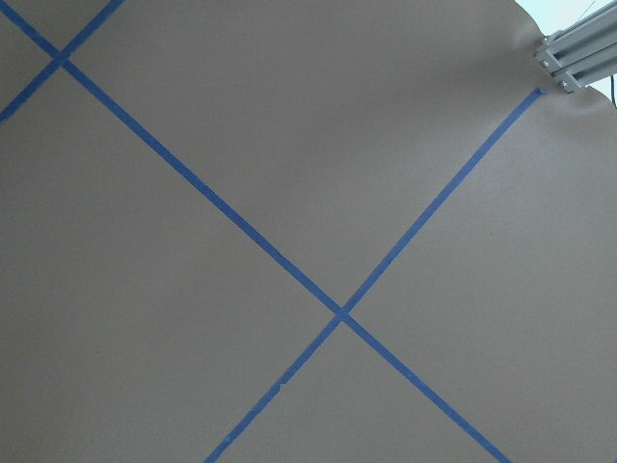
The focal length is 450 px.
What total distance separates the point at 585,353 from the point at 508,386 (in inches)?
4.21

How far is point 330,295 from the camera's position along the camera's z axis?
502 mm

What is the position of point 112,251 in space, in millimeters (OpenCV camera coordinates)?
(-206, 18, 470)

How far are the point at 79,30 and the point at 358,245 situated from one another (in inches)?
14.54

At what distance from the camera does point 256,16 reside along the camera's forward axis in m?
0.483

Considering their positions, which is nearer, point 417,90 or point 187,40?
point 187,40

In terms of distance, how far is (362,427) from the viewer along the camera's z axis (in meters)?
0.510

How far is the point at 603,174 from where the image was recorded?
541 mm

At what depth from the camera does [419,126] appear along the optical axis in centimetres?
51.0

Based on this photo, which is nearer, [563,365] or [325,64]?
[325,64]

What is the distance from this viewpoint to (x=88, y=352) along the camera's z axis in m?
0.469

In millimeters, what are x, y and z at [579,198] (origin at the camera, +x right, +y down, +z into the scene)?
(326, -43, 538)

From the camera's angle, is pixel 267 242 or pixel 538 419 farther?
pixel 538 419

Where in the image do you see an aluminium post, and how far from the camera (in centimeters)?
[578, 58], 47.7 centimeters

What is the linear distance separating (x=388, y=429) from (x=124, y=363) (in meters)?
0.301

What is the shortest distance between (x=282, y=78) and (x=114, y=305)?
0.302m

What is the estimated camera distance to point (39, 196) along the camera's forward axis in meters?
0.459

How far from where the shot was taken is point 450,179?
51.7 centimetres
